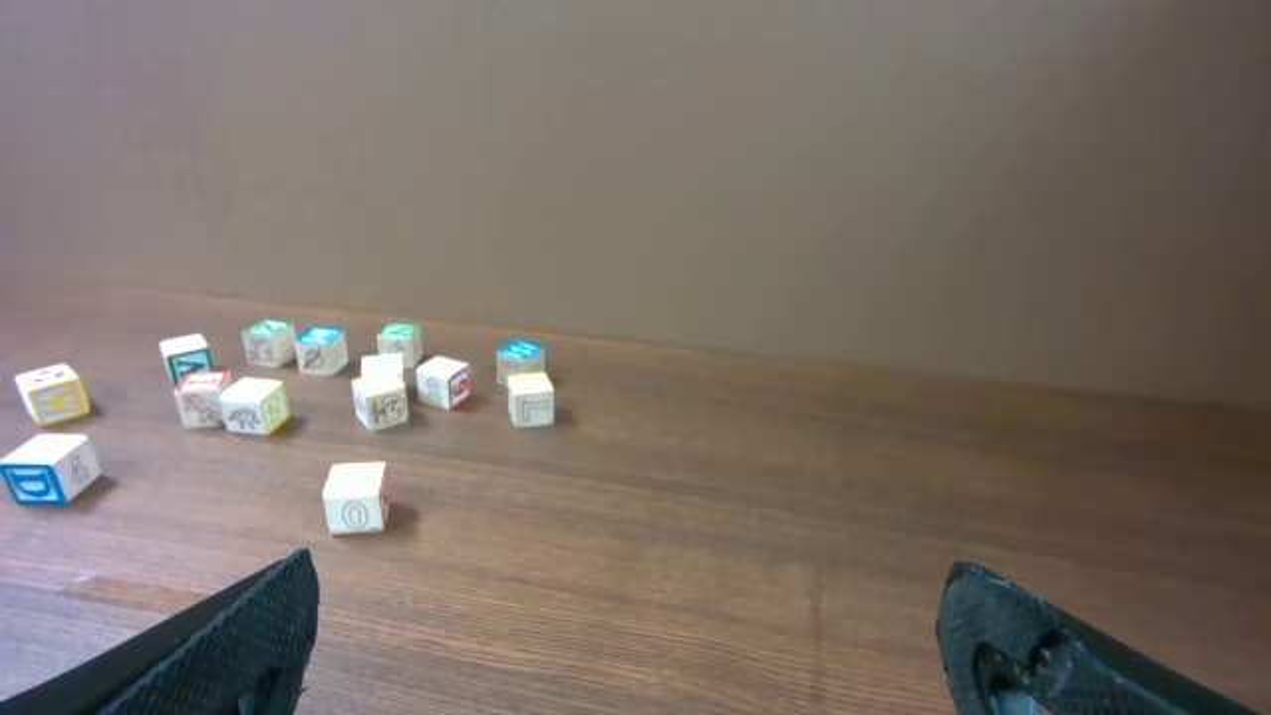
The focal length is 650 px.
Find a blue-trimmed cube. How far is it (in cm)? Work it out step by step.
Location: (42, 471)
Endpoints: (34, 436), (68, 504)
Apparent size = √((68 - 34)² + (504 - 436)²) = 76 px
True size ≈ 4.7 cm
Depth = focal length × true size / apparent size = 650 × 4.7 / 76 = 40.2 cm
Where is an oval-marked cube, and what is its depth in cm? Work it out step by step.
Location: (356, 495)
Endpoints: (352, 464), (359, 533)
Apparent size = √((359 - 352)² + (533 - 464)²) = 69 px
True size ≈ 4.0 cm
Depth = focal length × true size / apparent size = 650 × 4.0 / 69 = 37.7 cm
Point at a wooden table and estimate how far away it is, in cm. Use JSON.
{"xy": [797, 519], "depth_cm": 40.4}
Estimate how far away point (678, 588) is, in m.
0.346
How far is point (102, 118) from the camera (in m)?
0.629
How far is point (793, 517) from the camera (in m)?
0.406
